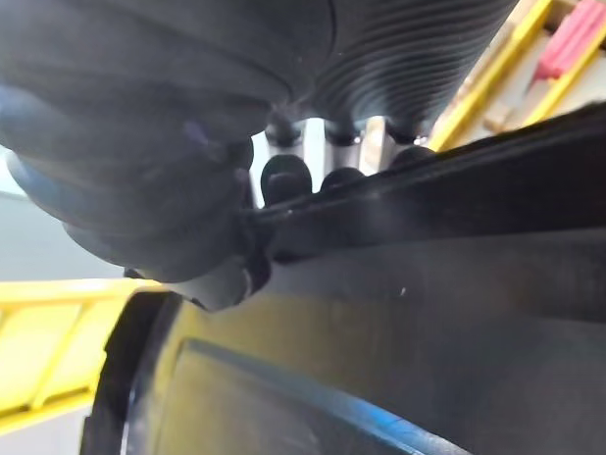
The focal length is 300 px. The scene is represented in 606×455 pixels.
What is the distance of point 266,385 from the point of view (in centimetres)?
7.5

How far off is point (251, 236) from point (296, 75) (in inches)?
1.67

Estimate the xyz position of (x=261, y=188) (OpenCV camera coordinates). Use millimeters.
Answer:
(-15, -14, 109)

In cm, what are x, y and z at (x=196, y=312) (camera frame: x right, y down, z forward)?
(-3.7, 2.9, 10.1)

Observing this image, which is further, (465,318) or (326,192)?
(326,192)

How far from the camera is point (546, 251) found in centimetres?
5.3

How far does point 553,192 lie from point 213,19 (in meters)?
0.060

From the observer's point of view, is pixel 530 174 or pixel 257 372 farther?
pixel 257 372

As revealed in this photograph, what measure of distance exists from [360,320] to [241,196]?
4.1 cm

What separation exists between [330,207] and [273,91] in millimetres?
29

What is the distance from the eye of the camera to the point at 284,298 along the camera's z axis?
0.263 feet

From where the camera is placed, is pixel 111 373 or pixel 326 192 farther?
pixel 111 373

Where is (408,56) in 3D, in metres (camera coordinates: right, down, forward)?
(0.024, -0.039, 0.069)

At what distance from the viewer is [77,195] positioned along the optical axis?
2.03 inches

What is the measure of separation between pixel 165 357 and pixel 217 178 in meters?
0.078

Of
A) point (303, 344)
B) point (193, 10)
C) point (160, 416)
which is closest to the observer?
point (193, 10)

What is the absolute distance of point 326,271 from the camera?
0.073 m

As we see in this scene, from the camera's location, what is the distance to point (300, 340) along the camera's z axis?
7.4 cm

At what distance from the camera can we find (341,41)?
6.1 centimetres

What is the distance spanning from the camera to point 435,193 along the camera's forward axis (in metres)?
0.061

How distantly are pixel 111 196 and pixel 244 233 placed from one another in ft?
0.116

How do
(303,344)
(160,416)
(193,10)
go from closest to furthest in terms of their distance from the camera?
(193,10)
(303,344)
(160,416)

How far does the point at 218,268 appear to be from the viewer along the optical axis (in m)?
0.078
